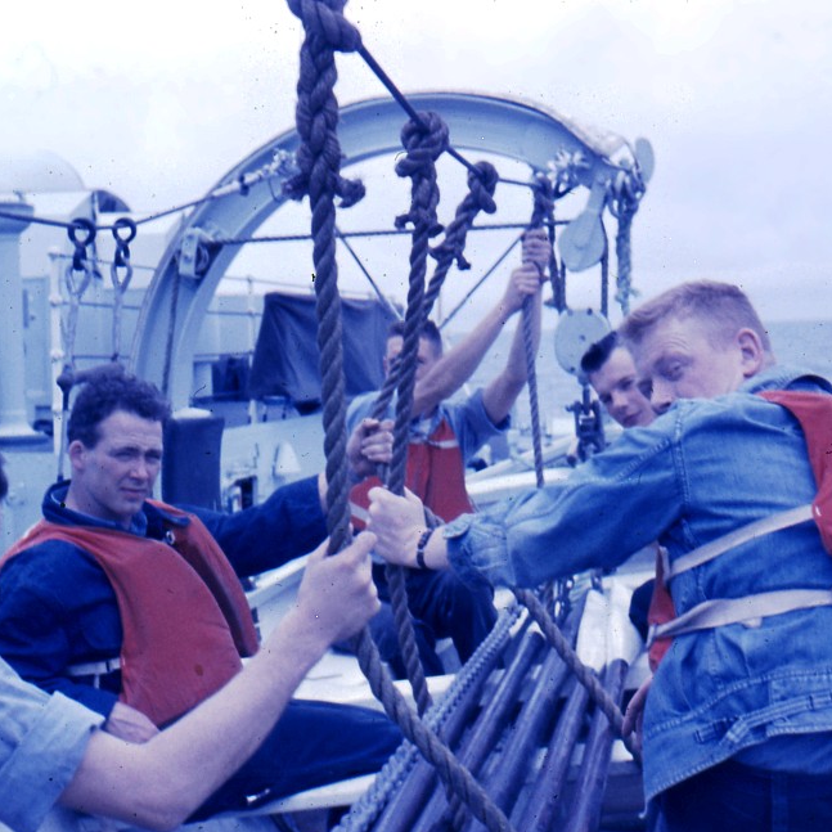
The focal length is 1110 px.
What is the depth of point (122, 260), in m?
5.291
